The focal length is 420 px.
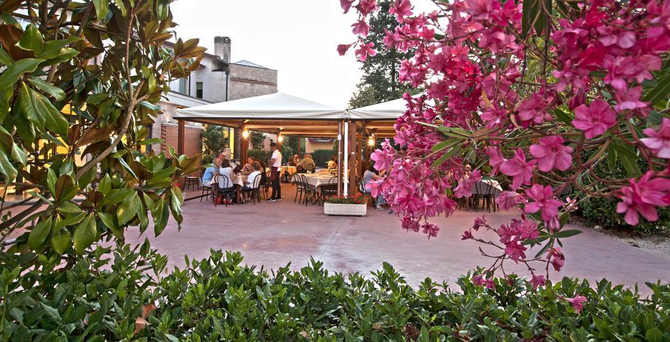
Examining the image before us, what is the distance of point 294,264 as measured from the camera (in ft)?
15.4

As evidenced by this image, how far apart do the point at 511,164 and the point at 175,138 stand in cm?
1801

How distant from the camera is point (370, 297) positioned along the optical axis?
1.80 m

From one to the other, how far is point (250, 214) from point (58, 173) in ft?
23.2

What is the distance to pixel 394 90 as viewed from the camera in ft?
83.7

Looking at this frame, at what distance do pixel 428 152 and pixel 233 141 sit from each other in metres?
20.8

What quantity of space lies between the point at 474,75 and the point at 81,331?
1493 millimetres

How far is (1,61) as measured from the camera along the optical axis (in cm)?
100

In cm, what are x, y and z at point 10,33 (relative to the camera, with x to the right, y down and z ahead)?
(-90, -38, 116)

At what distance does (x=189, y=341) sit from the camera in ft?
4.34

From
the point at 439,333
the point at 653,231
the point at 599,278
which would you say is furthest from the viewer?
the point at 653,231

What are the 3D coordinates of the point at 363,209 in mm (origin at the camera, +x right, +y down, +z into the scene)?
(590, 794, 8648)

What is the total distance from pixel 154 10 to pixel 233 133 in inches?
764

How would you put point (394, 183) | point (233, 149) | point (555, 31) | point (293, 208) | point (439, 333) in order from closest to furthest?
point (555, 31), point (394, 183), point (439, 333), point (293, 208), point (233, 149)

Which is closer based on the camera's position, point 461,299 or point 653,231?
point 461,299

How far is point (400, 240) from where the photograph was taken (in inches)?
244

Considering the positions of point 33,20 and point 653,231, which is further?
point 653,231

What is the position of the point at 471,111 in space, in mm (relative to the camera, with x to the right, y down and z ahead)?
(372, -163, 1138)

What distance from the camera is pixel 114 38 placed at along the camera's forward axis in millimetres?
1676

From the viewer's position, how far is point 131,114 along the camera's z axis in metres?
1.70

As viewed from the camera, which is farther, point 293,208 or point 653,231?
point 293,208

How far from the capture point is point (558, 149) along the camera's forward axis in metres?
0.68

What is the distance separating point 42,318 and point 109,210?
39 cm
